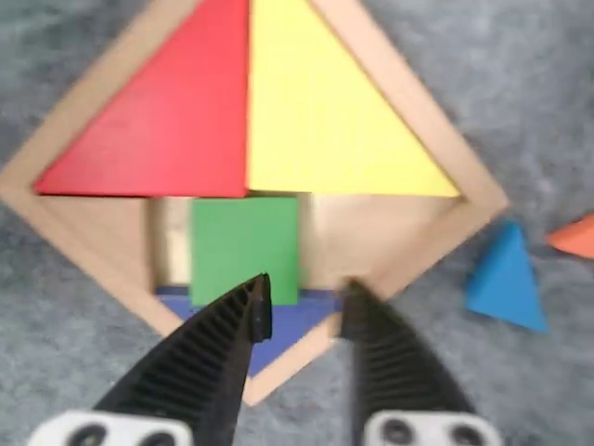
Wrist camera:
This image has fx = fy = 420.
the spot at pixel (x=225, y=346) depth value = 99 mm
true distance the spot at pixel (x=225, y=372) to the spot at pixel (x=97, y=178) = 78 mm
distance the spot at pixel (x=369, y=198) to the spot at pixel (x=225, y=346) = 71 mm
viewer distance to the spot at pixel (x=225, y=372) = 91 mm
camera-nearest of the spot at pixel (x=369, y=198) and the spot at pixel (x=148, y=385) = the spot at pixel (x=148, y=385)
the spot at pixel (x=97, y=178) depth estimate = 132 mm
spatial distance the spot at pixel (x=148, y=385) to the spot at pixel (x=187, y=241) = 69 mm
